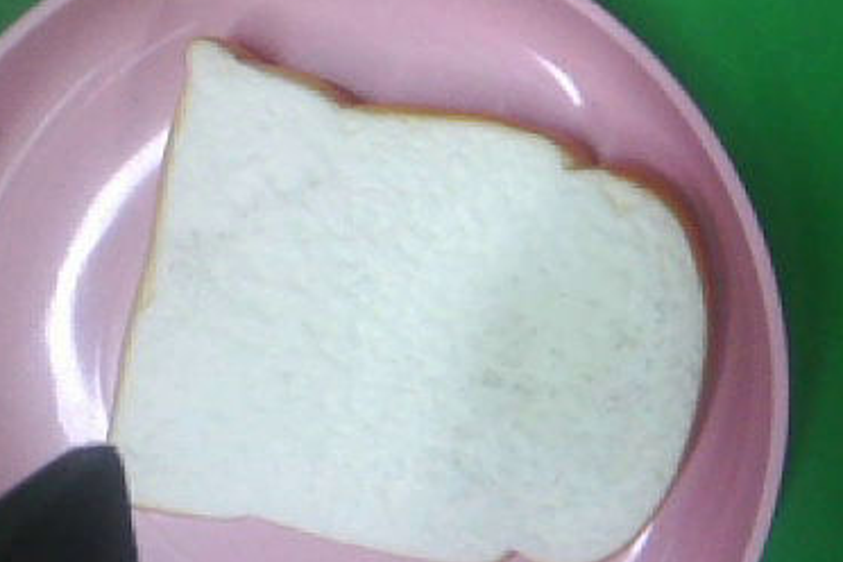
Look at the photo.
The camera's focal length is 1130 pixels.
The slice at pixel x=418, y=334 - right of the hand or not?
No
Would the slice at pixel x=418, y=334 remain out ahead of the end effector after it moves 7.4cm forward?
Yes
